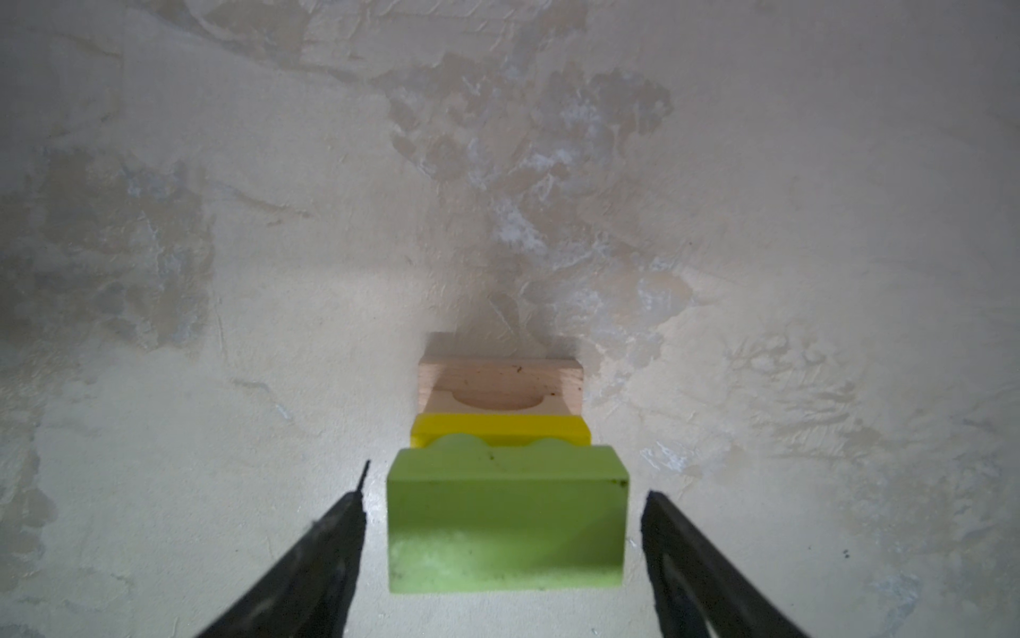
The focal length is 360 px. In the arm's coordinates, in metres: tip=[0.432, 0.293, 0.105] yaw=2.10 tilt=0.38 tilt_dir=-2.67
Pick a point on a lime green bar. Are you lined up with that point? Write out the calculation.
Lime green bar: at (506, 525)
Spot straight below the gripper: (500, 519)
Error right in the picture ≈ 0.001 m
Error up in the picture ≈ 0.002 m
Picture right, in the arm's axes = (cos(yaw), sin(yaw)) = (cos(2.10), sin(2.10)) = (-0.505, 0.863)
Picture up, in the arm's axes = (-sin(yaw), cos(yaw)) = (-0.863, -0.505)
Move = error right × picture right + error up × picture up = 0.001 × (-0.505, 0.863) + 0.002 × (-0.863, -0.505) = (-0.002, 0.000) m
Target = tip + move = (0.432, 0.293) + (-0.002, 0.000) = (0.430, 0.293) m
Distance to move = √((-0.002)² + 0.000²) = 0.002 m
Lined up (within 0.02 m)? 0.002 < 0.02, so yes
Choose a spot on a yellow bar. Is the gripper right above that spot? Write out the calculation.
Yellow bar: at (500, 431)
Spot straight below the gripper: (500, 519)
Error right in the picture ≈ 0.001 m
Error up in the picture ≈ 0.011 m
Picture right, in the arm's axes = (cos(yaw), sin(yaw)) = (cos(2.10), sin(2.10)) = (-0.505, 0.863)
Picture up, in the arm's axes = (-sin(yaw), cos(yaw)) = (-0.863, -0.505)
Move = error right × picture right + error up × picture up = 0.001 × (-0.505, 0.863) + 0.011 × (-0.863, -0.505) = (-0.010, -0.005) m
Target = tip + move = (0.432, 0.293) + (-0.010, -0.005) = (0.422, 0.288) m
Distance to move = √((-0.010)² + (-0.005)²) = 0.011 m
Lined up (within 0.02 m)? 0.011 < 0.02, so yes
